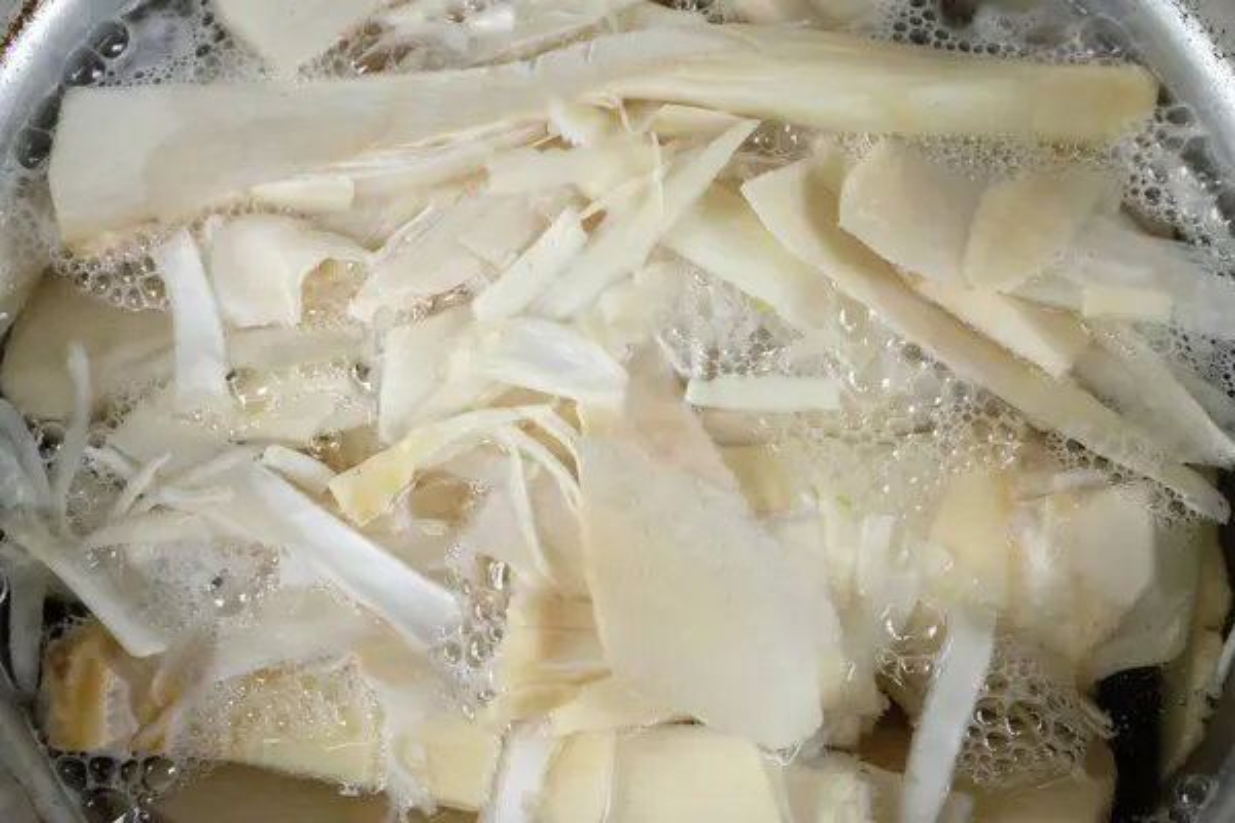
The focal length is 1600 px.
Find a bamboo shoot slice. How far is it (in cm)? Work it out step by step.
Position in the image: (303, 126)
Edges: (50, 175), (729, 46)
Size in the image = sqrt((729 - 50)**2 + (175 - 46)**2) = 691 px
Physical size ~ 11.0 cm
Depth = focal length * physical size / size in the image = 1600 * 11.0 / 691 = 25.5 cm
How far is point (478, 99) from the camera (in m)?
0.25
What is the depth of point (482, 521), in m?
0.24
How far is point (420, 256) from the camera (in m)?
0.25
